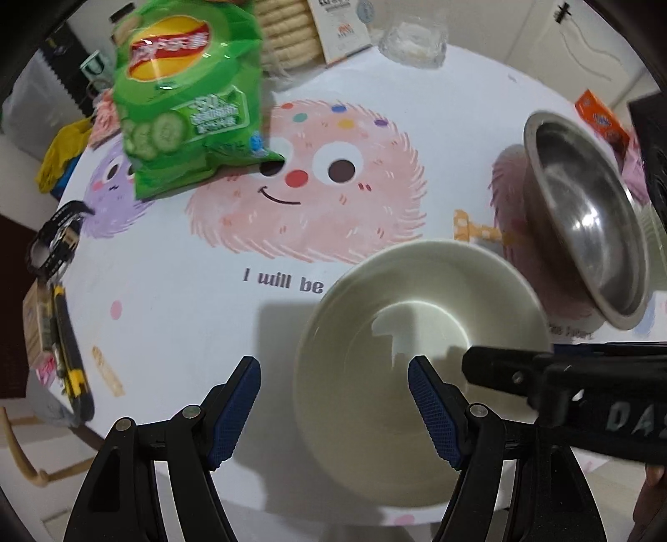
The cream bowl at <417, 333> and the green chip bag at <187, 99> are 203 millimeters apart.
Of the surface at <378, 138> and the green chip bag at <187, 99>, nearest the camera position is the green chip bag at <187, 99>.
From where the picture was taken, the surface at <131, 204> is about 170 millimeters away.
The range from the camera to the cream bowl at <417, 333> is 145 millimeters.
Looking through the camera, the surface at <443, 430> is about 71 millimeters away.
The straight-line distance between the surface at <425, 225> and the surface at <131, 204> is 249 millimeters.
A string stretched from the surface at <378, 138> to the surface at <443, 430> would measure 194 millimeters.
